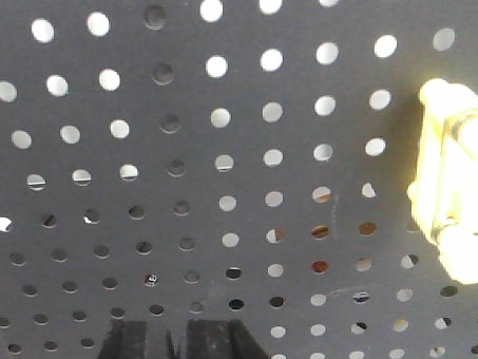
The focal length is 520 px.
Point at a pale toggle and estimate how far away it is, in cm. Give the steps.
Position in the image: (462, 184)
Endpoints: (449, 276), (471, 89)
Apparent size = √((471 − 449)² + (276 − 89)²) = 188 px
Physical size ≈ 5.3 cm
Depth = focal length × physical size ÷ apparent size = 520 × 5.3 ÷ 188 = 14.7 cm
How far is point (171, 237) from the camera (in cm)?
18.4
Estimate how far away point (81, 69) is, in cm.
15.3
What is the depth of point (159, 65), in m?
0.152
